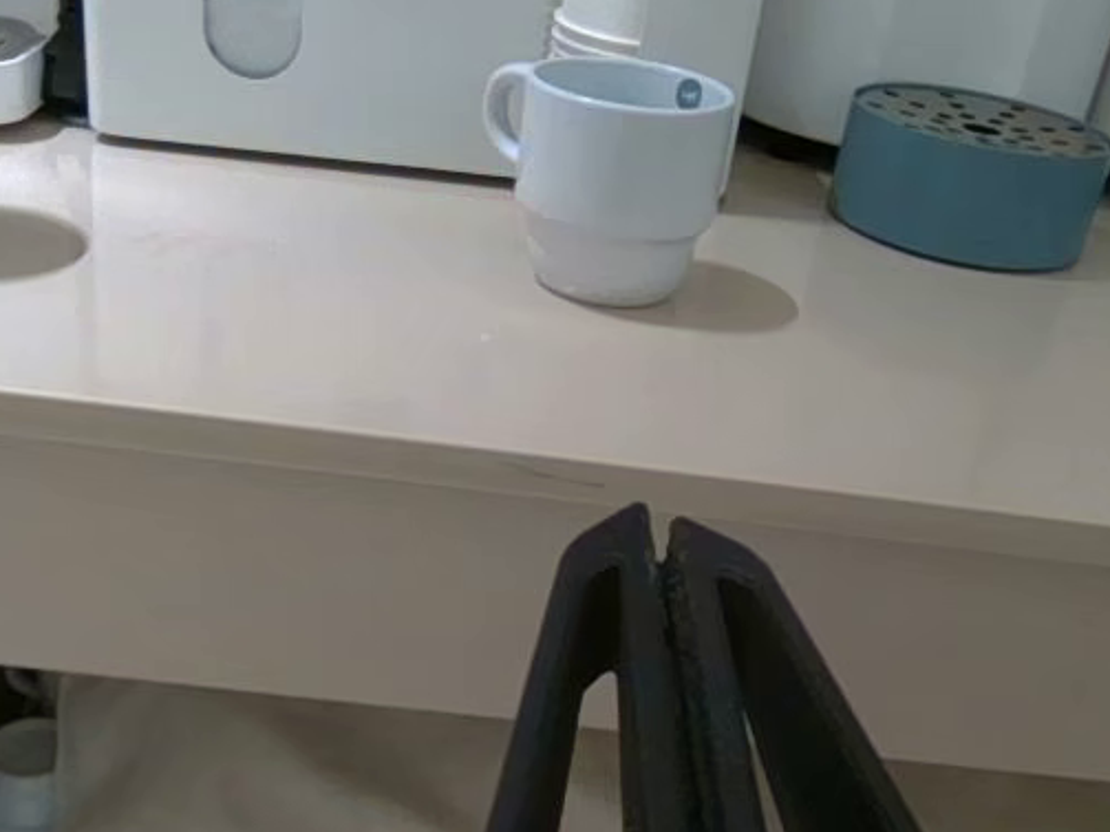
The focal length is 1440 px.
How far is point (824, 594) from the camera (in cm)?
45.6
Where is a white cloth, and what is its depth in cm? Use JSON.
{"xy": [274, 819], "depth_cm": 72.8}
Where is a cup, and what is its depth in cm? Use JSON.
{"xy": [616, 146], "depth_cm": 49.1}
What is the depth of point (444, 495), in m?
0.436
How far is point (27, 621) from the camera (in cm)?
47.0
